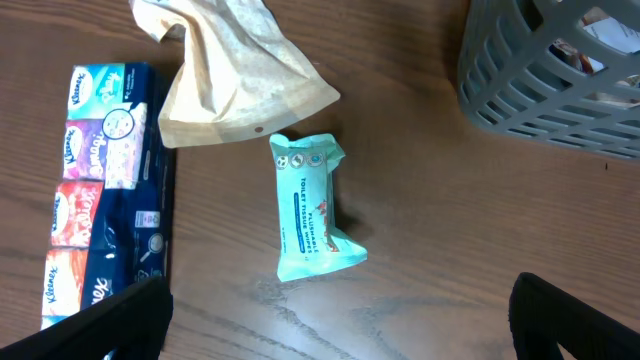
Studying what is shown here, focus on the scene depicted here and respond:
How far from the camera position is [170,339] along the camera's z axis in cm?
30.5

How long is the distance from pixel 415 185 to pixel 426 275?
0.270 feet

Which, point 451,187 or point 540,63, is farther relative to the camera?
point 451,187

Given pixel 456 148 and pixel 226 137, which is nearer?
pixel 226 137

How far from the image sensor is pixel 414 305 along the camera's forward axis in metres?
0.291

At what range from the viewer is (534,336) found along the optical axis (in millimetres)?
82

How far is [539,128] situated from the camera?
238 millimetres

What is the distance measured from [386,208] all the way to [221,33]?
0.711ft

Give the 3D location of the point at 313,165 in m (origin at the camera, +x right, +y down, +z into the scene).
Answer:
(-0.007, -0.012, 0.265)

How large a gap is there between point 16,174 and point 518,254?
504 mm

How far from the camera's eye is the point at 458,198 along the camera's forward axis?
0.298m

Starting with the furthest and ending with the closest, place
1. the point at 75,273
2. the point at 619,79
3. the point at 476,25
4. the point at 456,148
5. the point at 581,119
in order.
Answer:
the point at 456,148 → the point at 75,273 → the point at 476,25 → the point at 581,119 → the point at 619,79

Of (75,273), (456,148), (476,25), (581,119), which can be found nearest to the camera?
(581,119)

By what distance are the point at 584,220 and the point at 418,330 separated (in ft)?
0.584

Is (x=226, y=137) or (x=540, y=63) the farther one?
(x=226, y=137)

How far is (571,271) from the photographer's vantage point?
0.283 metres

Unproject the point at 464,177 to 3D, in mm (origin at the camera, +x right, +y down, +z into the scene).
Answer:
(132, -3, 300)

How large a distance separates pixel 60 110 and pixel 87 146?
116mm

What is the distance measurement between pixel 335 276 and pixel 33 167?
333mm

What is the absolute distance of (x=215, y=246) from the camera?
31.1cm

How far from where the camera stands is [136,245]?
0.897ft

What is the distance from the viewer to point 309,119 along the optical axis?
318 millimetres

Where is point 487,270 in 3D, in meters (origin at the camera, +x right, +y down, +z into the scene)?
(0.148, 0.081, 0.289)
